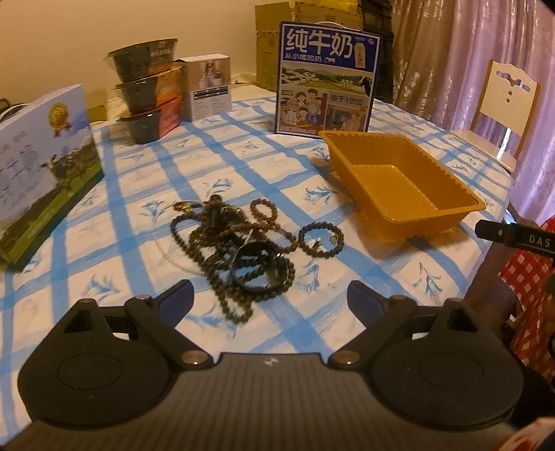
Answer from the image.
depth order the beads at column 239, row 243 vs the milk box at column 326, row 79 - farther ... the milk box
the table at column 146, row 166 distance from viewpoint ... 474 millimeters
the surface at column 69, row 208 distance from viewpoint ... 357 millimeters
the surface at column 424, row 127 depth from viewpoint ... 785 millimeters
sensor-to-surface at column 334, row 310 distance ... 250 millimeters
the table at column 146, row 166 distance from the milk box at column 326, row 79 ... 428 millimeters
